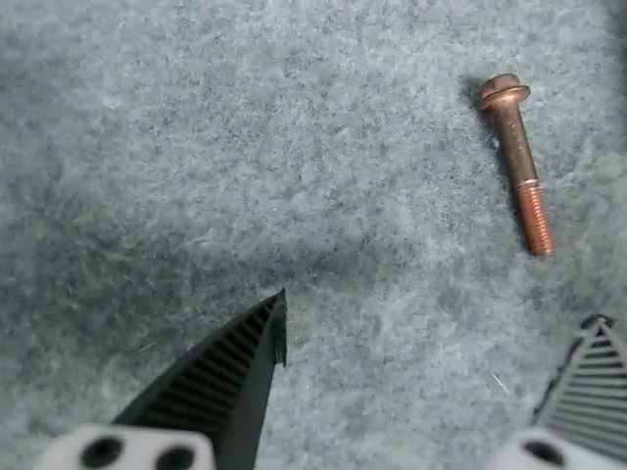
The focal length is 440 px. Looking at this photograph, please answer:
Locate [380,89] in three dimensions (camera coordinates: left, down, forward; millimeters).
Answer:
(-29, -63, 195)

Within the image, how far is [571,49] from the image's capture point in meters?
0.21

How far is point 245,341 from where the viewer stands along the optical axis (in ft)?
0.35

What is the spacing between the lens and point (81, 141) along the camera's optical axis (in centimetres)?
17.5

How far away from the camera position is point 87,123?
0.18 metres

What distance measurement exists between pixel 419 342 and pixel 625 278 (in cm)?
9.1

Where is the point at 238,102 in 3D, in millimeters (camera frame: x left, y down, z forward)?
(32, -55, 186)

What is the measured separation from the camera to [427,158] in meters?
0.19

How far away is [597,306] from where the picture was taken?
0.579ft

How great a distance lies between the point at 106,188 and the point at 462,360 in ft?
0.49

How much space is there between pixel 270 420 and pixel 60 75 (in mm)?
160

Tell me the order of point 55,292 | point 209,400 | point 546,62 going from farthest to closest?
point 546,62, point 55,292, point 209,400

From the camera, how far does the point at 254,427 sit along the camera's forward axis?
0.331 feet

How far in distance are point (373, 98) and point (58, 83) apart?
0.429ft

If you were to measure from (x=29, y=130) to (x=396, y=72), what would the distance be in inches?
6.04

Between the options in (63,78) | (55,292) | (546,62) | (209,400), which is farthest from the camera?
(546,62)

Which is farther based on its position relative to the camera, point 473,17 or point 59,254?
point 473,17

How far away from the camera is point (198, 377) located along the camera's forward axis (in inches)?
3.66

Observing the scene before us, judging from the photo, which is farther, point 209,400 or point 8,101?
point 8,101

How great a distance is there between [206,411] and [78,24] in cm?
17.9

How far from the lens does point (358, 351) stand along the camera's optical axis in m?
0.16

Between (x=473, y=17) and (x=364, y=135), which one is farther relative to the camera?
(x=473, y=17)

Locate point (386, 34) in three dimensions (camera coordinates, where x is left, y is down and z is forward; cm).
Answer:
(-3.3, -9.1, 20.3)
